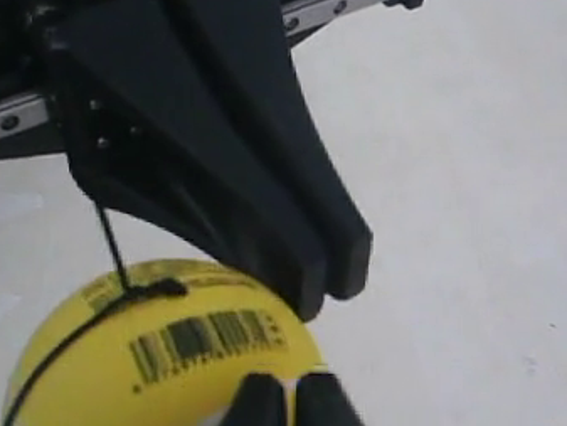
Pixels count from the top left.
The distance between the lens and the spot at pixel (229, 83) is 159 millimeters.
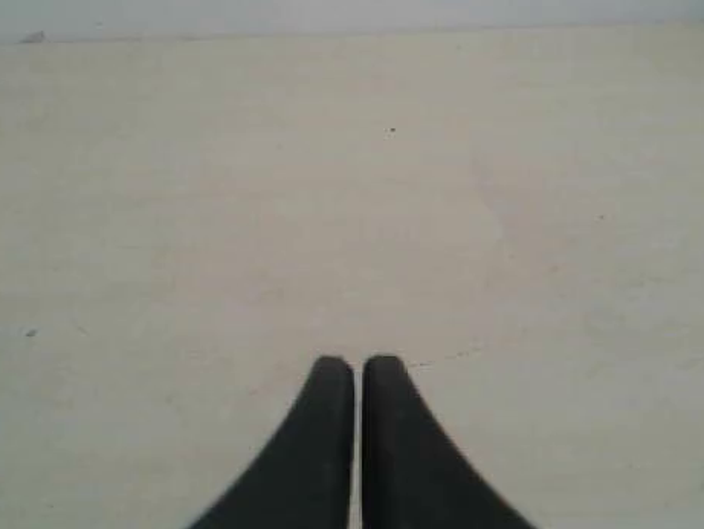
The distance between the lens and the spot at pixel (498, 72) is 558 millimeters.
